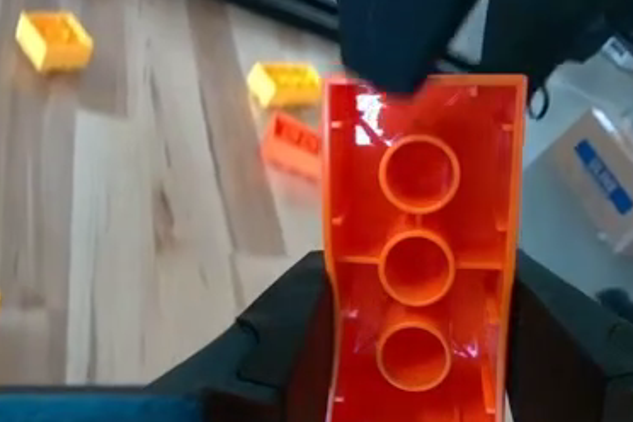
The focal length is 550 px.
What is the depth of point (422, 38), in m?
0.081
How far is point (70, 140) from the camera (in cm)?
33.1
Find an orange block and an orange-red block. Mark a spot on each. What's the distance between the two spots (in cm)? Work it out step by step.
Orange block: at (424, 152), depth ~ 9.0 cm
Orange-red block: at (288, 143), depth ~ 41.7 cm
Offset across the image ~ 7.1 cm
Depth offset = 41.7 - 9.0 = 32.7 cm
Straight-line distance = sqrt(offset across the image**2 + depth offset**2) = sqrt(7.1**2 + 32.7**2) = 33.5 cm
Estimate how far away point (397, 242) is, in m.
0.093
